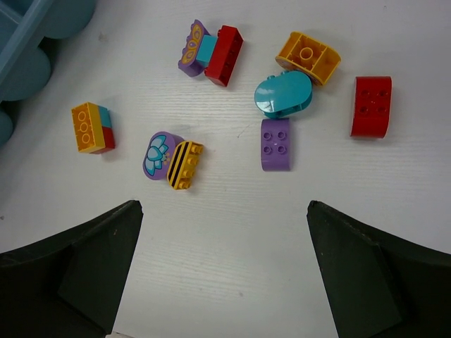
- After a vertical cut through the gripper's center, which piece, right or left, should I keep to hold on to the yellow black-striped brick at (185, 164)?
- Left.
- A point one quarter of the way from the yellow black-striped brick at (185, 164) toward the orange arched brick at (309, 56) lies on which side of the yellow black-striped brick at (185, 164), left or right?
- Right.
- Pushing the rounded teal brick at (283, 94) away from the red curved brick at (371, 106): left or right, camera view?
- Left.
